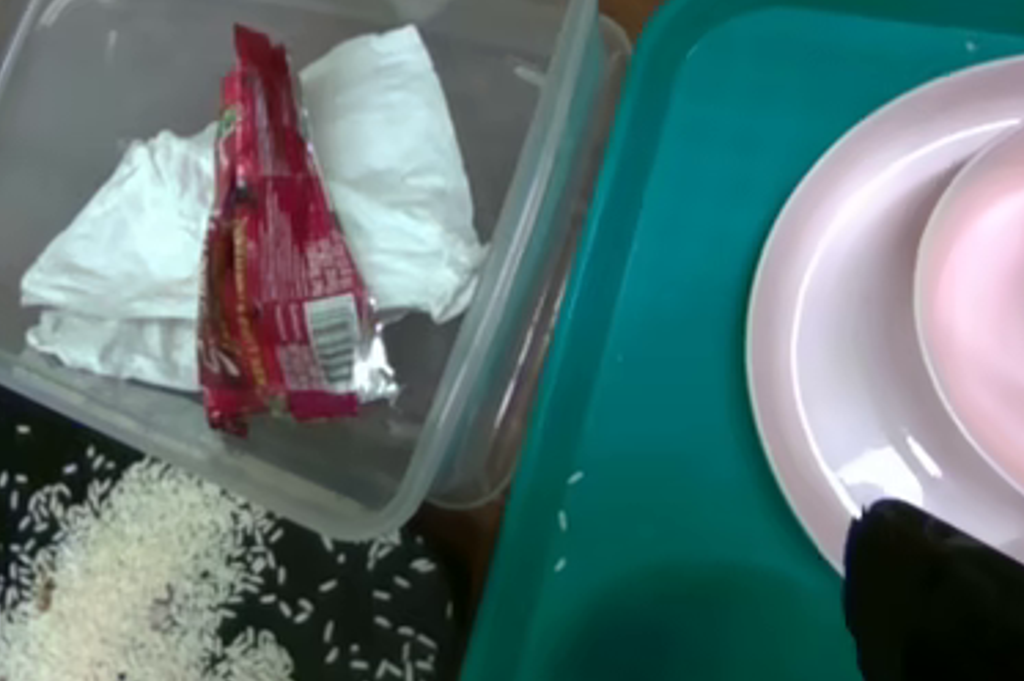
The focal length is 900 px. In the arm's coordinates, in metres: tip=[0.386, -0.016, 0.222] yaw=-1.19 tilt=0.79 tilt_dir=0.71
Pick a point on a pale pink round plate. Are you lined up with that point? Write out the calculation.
Pale pink round plate: pixel (857, 435)
Going straight down, the gripper lands at: (627, 498)
Offset right in the image ~ 0.072 m
Offset up in the image ~ 0.019 m
Image right, in the arm's axes = (cos(yaw), sin(yaw)) = (cos(-1.19), sin(-1.19)) = (0.372, -0.928)
Image up, in the arm's axes = (-sin(yaw), cos(yaw)) = (0.928, 0.372)
Move = offset right * image right + offset up * image up = 0.072 * (0.372, -0.928) + 0.019 * (0.928, 0.372) = (0.044, -0.060) m
Goal = tip + move = (0.386, -0.016) + (0.044, -0.060) = (0.430, -0.076) m
Length of the move = sqrt(0.044**2 + (-0.060)**2) = 0.074 m
Lined up (within 0.02 m)? 0.074 >= 0.02, so no
